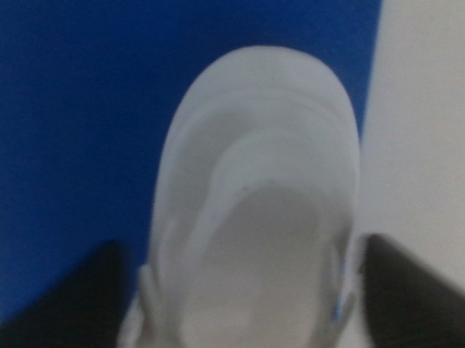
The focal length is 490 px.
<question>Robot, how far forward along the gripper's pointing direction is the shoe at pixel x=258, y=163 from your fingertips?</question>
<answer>0.2 in</answer>
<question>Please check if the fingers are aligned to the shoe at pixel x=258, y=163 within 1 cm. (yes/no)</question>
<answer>No</answer>
